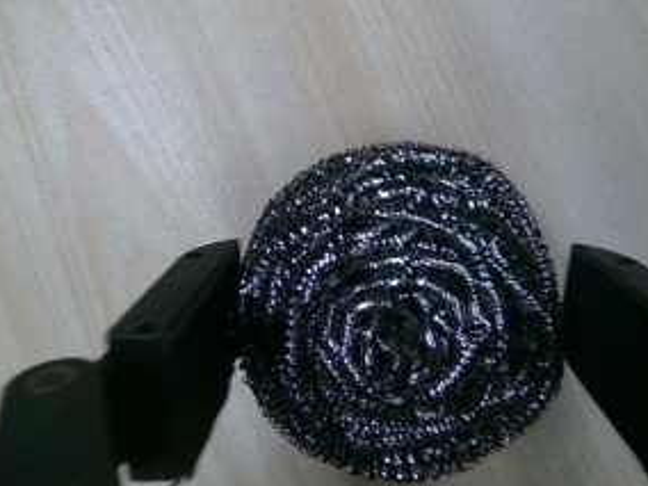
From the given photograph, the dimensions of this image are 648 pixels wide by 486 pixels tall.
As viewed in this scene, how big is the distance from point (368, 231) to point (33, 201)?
0.298ft

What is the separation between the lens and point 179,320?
0.070 metres

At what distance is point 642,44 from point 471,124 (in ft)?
0.136

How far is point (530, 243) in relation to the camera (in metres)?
0.077

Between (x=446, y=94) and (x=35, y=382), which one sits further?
(x=446, y=94)

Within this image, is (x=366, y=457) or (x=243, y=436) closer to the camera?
(x=366, y=457)

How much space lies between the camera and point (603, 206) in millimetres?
108

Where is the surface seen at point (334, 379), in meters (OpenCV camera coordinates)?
(0.002, 0.022, 0.081)

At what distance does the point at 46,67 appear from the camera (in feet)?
0.399

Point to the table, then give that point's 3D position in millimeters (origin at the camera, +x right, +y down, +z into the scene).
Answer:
(42, 99), at (-68, -35, 122)

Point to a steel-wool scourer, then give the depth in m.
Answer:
[400, 309], 0.077 m

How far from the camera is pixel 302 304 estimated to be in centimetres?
8.1

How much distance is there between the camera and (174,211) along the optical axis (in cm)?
12.0

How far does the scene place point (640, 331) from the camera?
6.8 cm

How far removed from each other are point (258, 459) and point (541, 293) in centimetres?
8.1

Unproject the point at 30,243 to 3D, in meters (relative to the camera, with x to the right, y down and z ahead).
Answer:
(-0.071, 0.000, 0.125)

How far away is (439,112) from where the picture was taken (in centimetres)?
11.1

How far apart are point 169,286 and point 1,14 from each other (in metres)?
0.093

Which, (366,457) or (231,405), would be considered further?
(231,405)
